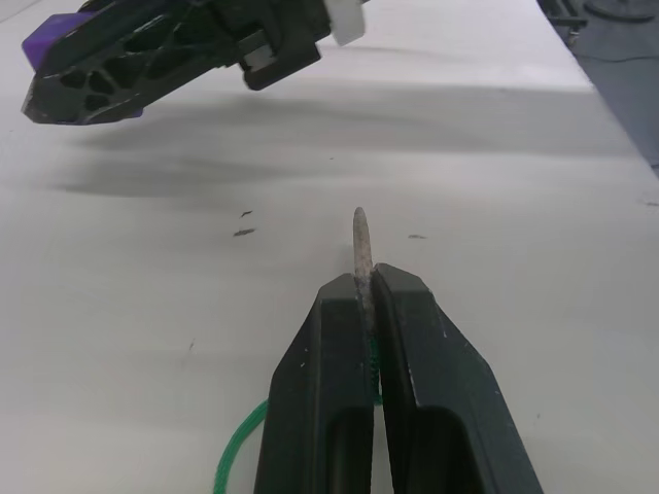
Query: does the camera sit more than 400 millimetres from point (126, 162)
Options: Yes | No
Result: No
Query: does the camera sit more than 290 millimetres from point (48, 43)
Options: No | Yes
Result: No
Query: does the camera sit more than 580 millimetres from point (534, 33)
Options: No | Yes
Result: No
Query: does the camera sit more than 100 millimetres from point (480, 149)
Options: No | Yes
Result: Yes
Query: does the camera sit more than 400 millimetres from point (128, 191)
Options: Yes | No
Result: No
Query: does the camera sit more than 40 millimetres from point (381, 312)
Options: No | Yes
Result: Yes
